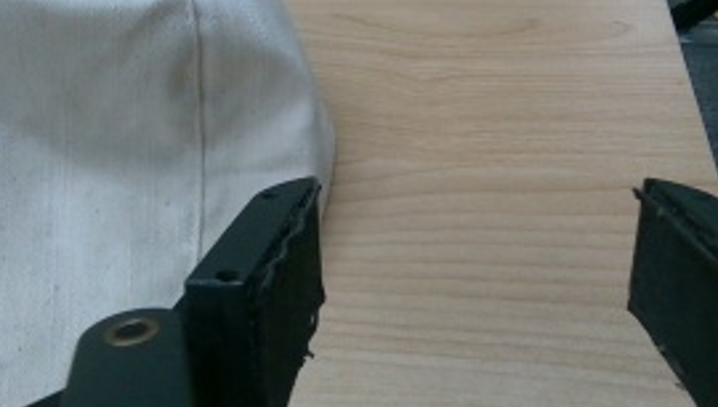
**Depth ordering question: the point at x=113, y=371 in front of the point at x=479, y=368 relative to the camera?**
yes

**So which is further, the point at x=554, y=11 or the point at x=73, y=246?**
point at x=554, y=11

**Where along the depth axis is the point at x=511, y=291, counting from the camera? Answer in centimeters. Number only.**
17.7

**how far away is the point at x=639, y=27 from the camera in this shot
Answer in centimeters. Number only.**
25.0

